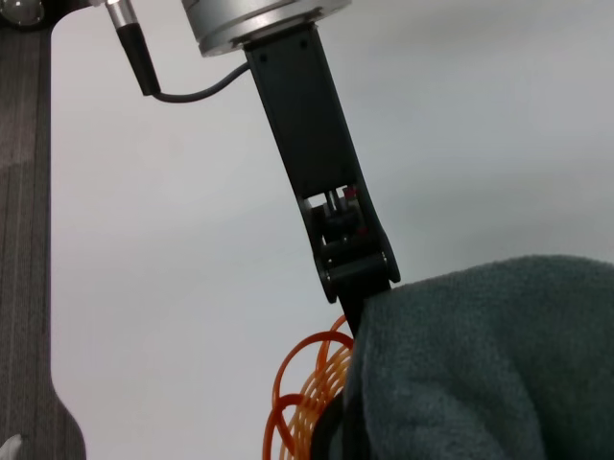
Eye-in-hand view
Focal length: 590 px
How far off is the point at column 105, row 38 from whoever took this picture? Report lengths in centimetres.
46.2 centimetres
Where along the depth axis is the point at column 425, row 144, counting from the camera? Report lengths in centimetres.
38.6 centimetres
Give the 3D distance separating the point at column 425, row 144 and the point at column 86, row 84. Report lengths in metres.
0.253 metres
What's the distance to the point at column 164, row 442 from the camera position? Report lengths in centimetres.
35.2 centimetres
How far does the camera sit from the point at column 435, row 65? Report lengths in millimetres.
403 millimetres
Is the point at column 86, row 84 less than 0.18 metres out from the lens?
no
